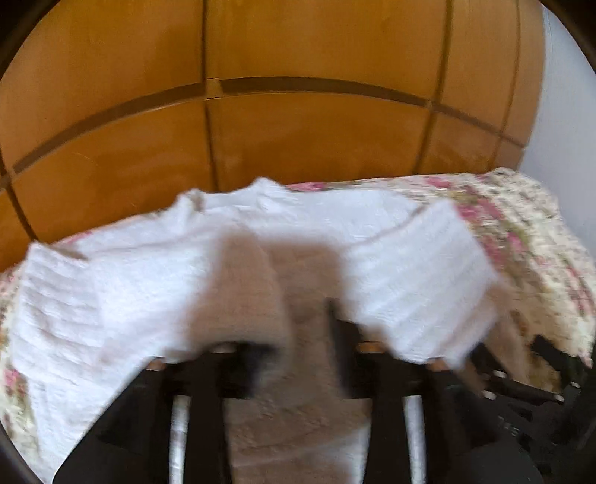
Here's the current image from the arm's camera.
Input: Tell me the distance from the camera to pixel [334, 213].
Output: 22.9 centimeters, roughly.
Input: distance camera pixel [285, 177]
Output: Pixel [285, 177] sits about 35.7 centimeters away.
Input: What's the extra depth of pixel [143, 205] beyond pixel [380, 226]?
Output: It's 7.0 centimeters farther away.
Input: What's the range from the camera to pixel [320, 325]?
Output: The camera is 14.8 centimeters from pixel [320, 325].
